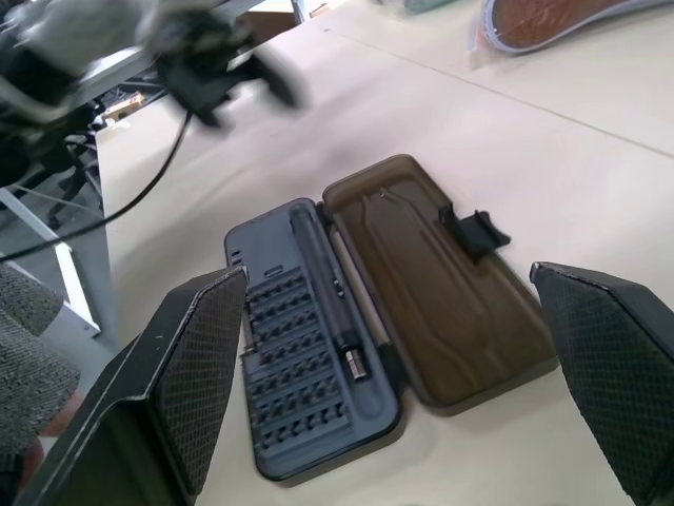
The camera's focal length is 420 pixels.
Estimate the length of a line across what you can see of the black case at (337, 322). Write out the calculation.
Real size ≈ 16.5 cm
Opposite edges: (243, 364), (495, 254)
Size in the image = √((495 - 243)² + (364 - 254)²) = 275 px
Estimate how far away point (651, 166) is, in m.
0.270
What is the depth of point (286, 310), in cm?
26.6
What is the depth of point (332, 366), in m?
0.230
